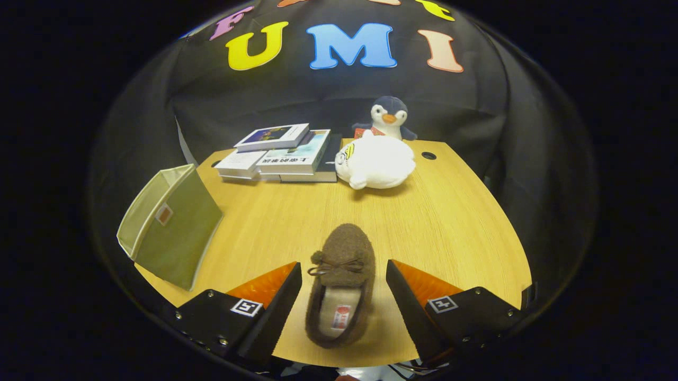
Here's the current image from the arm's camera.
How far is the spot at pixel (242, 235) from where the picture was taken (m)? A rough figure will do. 0.34 metres.
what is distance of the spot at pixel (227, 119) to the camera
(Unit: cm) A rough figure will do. 65 centimetres.
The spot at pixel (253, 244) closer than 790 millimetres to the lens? Yes.
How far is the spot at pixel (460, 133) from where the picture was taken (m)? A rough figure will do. 0.59 metres.
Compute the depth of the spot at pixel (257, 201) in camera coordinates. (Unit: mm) 420 millimetres.
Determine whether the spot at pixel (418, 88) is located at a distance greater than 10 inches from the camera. Yes.
